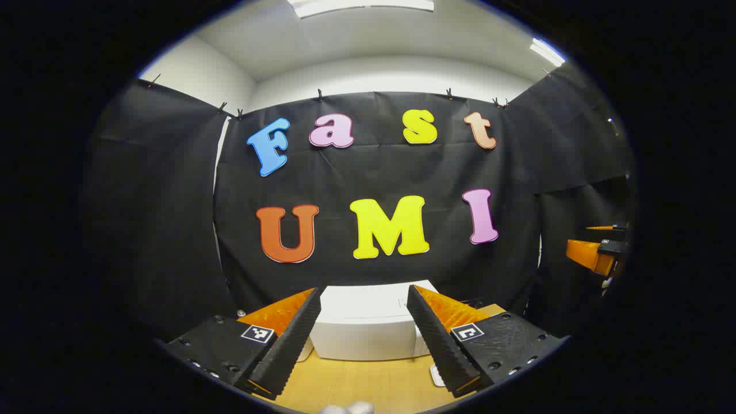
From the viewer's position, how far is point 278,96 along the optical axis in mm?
894

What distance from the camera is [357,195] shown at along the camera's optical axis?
789 mm

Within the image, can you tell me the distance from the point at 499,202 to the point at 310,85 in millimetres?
1365

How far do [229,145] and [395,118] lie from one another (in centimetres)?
93.4

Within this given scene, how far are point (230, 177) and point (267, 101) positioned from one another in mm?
649

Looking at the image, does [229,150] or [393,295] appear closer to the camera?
[393,295]

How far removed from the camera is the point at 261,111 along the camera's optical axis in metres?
0.824

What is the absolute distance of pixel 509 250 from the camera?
687 millimetres

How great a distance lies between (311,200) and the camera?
2.555 feet

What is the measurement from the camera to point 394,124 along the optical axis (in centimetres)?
81.7

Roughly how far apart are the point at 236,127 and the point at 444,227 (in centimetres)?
130.6

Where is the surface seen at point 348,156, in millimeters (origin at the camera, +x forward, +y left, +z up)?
(800, 77, 279)

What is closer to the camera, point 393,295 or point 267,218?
point 393,295

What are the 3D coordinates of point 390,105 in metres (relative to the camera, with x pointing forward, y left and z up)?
(0.827, -0.133, 0.633)

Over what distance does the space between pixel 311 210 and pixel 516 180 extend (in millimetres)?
1031

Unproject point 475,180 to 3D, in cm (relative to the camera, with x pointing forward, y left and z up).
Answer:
(77.3, -53.3, 16.3)

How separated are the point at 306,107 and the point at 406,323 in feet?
3.751

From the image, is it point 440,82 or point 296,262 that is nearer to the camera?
point 296,262

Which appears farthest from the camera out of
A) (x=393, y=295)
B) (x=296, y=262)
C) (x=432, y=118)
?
(x=432, y=118)

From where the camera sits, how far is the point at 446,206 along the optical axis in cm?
77.7

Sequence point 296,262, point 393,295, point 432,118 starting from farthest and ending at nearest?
1. point 432,118
2. point 296,262
3. point 393,295

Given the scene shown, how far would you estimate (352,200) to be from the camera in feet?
2.578

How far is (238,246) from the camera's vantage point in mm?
706
